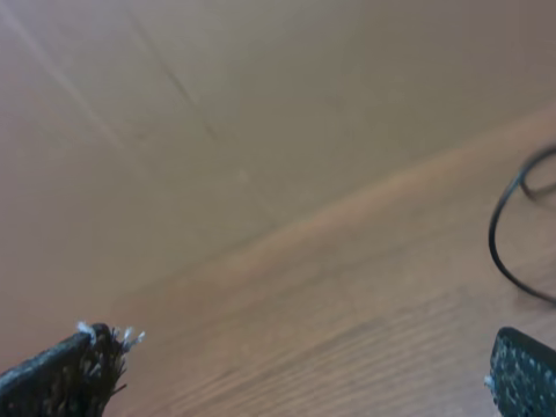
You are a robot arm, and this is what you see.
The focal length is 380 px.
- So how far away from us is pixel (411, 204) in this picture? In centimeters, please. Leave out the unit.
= 47.9
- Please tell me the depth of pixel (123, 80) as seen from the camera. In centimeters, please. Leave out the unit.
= 53.5
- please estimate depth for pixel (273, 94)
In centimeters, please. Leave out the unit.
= 52.6
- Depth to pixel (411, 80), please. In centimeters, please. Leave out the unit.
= 49.9
